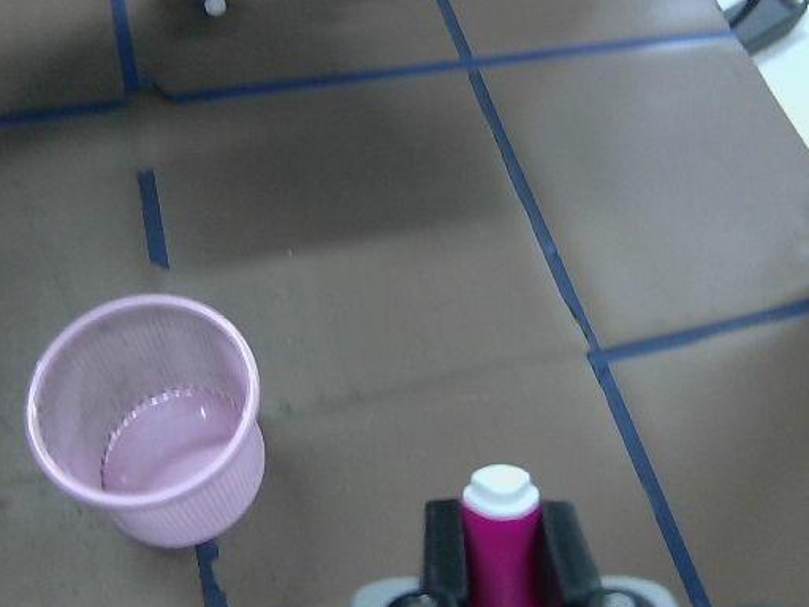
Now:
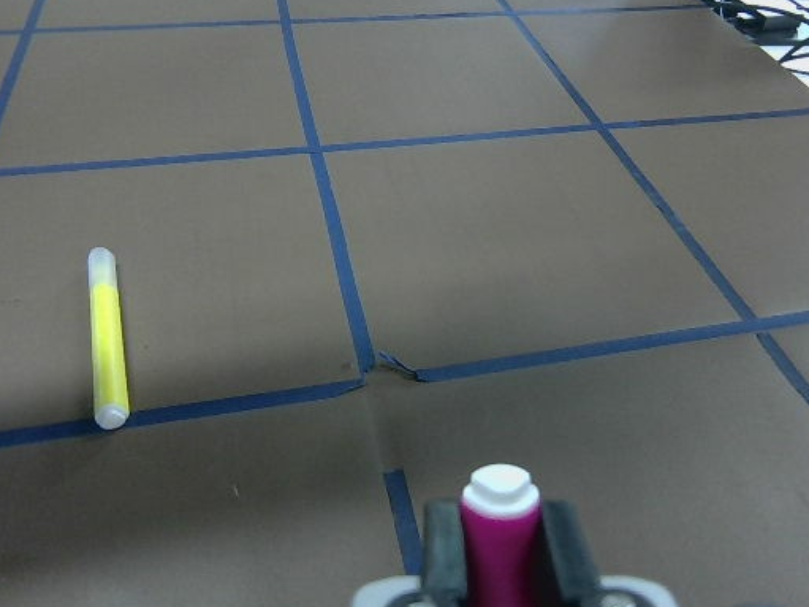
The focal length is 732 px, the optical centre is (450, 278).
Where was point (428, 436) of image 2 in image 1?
[177, 145]
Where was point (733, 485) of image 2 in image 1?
[412, 184]
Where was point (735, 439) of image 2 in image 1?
[424, 152]
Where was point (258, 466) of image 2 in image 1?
[36, 165]
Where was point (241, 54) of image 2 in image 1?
out of view
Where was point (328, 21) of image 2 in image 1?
out of view
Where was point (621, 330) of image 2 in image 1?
[356, 66]
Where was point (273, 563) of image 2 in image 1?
[45, 231]
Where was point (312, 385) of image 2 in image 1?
[84, 104]
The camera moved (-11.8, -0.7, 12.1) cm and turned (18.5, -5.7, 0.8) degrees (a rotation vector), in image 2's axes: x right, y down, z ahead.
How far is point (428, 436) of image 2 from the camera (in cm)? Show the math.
Same point in image 1: (177, 145)
Lens distortion: small
Without the rotation = (177, 145) rotated by (-18.5, 5.7, -0.8) degrees = (259, 387)
Shift in x = 259 - 428 = -169 px
Pixels from centre = 259 - 450 = -191 px
Depth = (focal length · move right - pixels from centre · move ahead) / shift = (732 · (-11.8) - (-191) · 12.1) / (-169) = (-8637.6 - (-2311.1)) / (-169) = -6326.5 / (-169) = 37.4 cm
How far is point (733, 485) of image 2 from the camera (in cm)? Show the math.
Same point in image 1: (412, 184)
Lens distortion: small
Without the rotation = (412, 184) rotated by (-18.5, 5.7, -0.8) degrees = (486, 423)
Shift in x = 486 - 733 = -247 px
Pixels from centre = 486 - 450 = 36 px
Depth = (focal length · move right - pixels from centre · move ahead) / shift = (732 · (-11.8) - 36 · 12.1) / (-247) = (-8637.6 - 435.6) / (-247) = -9073.2 / (-247) = 36.7 cm
